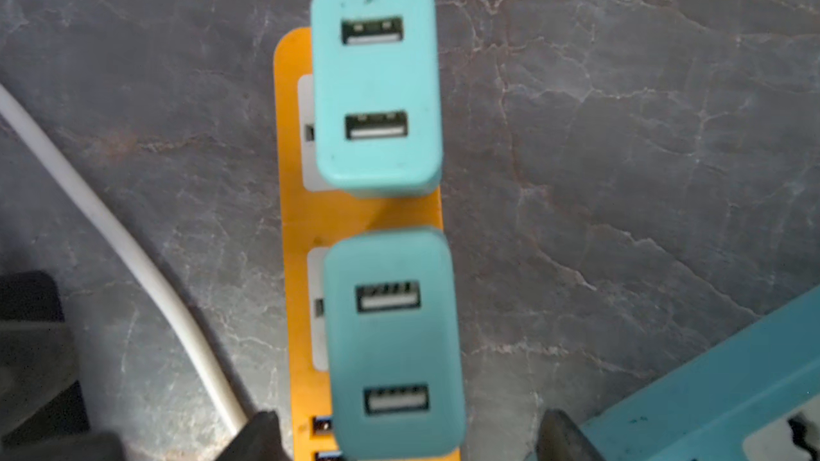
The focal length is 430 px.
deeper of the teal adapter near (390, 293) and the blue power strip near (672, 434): blue power strip
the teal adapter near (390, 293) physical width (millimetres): 25
